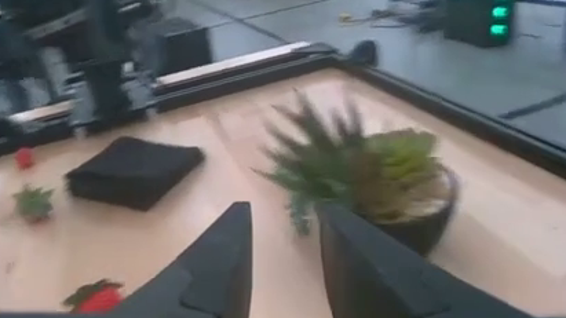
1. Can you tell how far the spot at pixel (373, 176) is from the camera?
Estimated at 278 mm.
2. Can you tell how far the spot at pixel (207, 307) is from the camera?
Estimated at 61 mm.
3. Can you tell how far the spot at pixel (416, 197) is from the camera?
Estimated at 297 mm.
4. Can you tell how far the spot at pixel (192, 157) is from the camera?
Estimated at 486 mm.
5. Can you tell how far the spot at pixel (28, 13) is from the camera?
Estimated at 386 mm.
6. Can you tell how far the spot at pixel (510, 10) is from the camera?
Estimated at 2899 mm.
